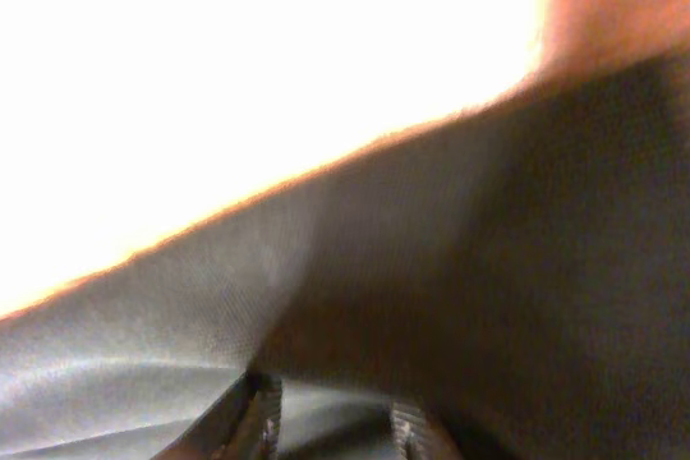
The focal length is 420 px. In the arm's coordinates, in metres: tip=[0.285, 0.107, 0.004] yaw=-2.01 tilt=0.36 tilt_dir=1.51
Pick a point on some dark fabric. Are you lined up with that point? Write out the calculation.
Dark fabric: pixel (481, 276)
Going straight down, the gripper lands at: (370, 300)
Offset right in the image ~ 0.028 m
Offset up in the image ~ 0.009 m
Image right, in the arm's axes = (cos(yaw), sin(yaw)) = (cos(-2.01), sin(-2.01)) = (-0.425, -0.905)
Image up, in the arm's axes = (-sin(yaw), cos(yaw)) = (0.905, -0.425)
Move = offset right * image right + offset up * image up = 0.028 * (-0.425, -0.905) + 0.009 * (0.905, -0.425) = (-0.004, -0.029) m
New position = tip + move = (0.285, 0.107) + (-0.004, -0.029) = (0.281, 0.078) m
Distance to move = sqrt((-0.004)**2 + (-0.029)**2) = 0.029 m
Lined up (within 0.02 m)? 0.029 >= 0.02, so no
